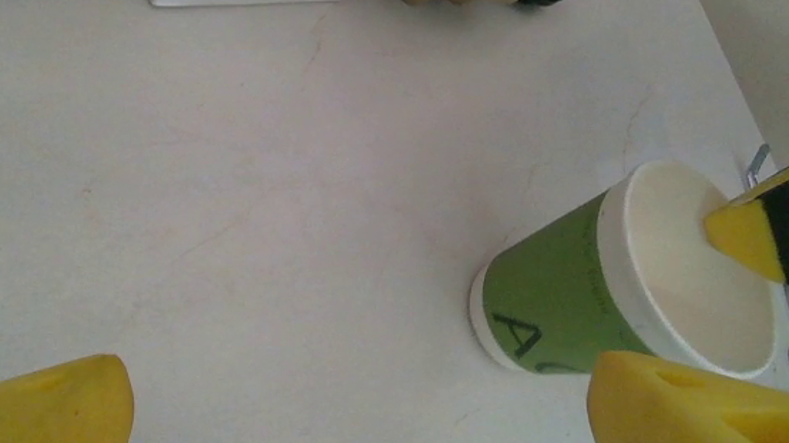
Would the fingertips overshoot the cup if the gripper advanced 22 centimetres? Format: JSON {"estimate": true}
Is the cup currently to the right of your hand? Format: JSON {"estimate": true}
